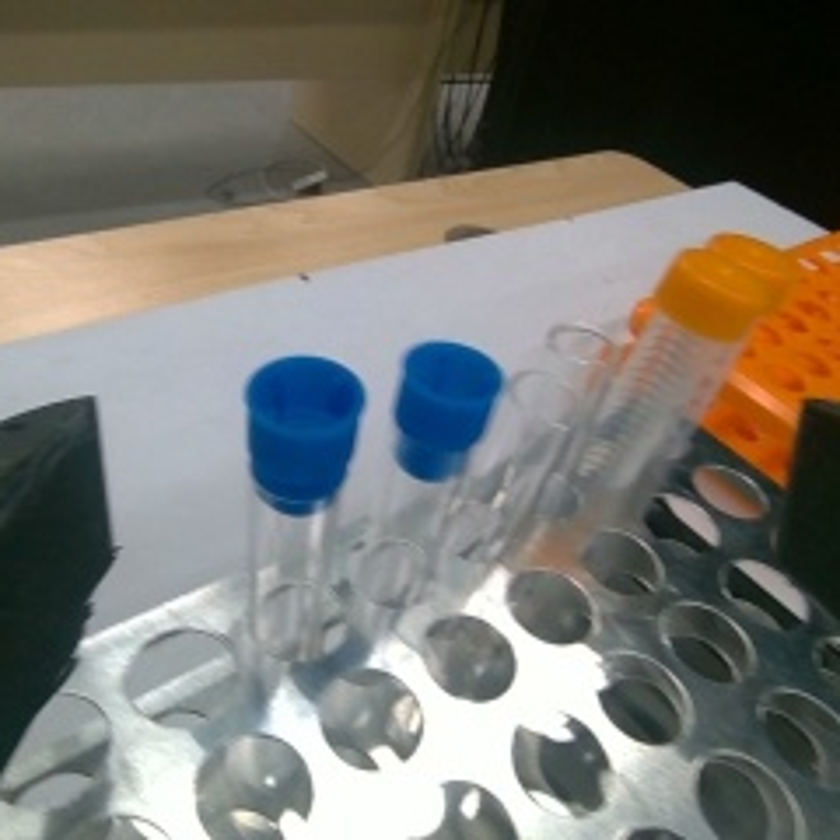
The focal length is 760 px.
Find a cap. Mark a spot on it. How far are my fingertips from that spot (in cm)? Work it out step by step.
Where the fingertips would meet: at (430, 433), depth ≈ 11.2 cm
Cap: at (306, 393), depth ≈ 10.5 cm
Ahead = object depth − fingertip depth = 10.5 − 11.2 = -0.7 cm
Right of the fingertips ≈ -1.8 cm
Down from the fingertips ≈ -0.6 cm
Distance = √(ahead² + right² + down²) = √((-0.7)² + (-1.8)² + (-0.6)²) = 2.0 cm
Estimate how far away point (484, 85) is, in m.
1.742
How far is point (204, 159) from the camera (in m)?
2.012
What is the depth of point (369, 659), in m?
0.138
